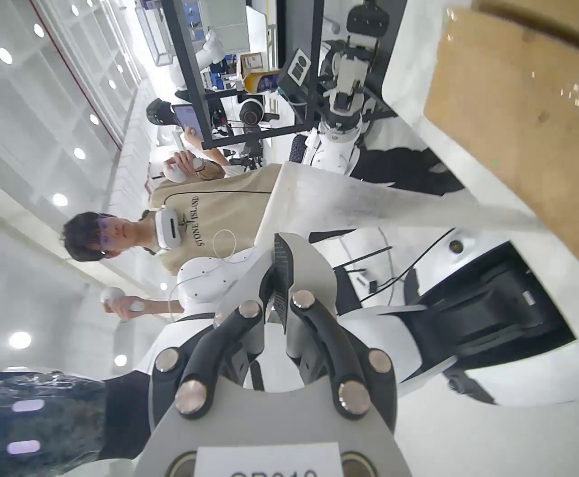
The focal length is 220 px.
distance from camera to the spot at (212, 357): 6.7 cm.
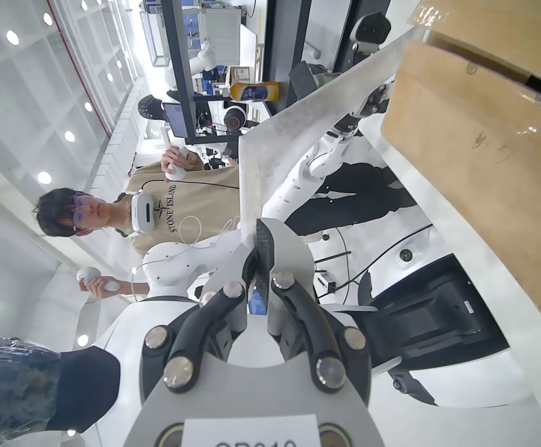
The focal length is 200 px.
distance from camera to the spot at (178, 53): 49.8 cm.
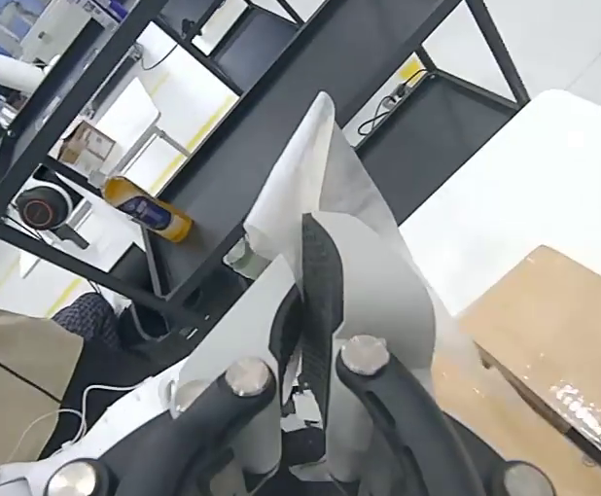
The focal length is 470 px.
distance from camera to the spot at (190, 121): 277.1 cm.
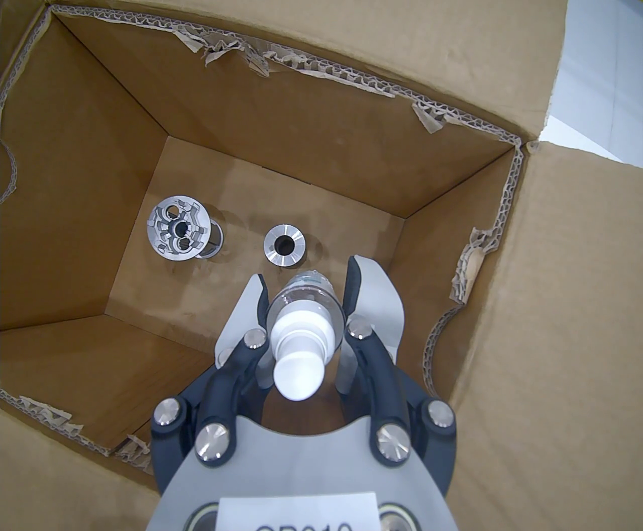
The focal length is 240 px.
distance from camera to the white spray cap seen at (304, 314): 8.9 cm.
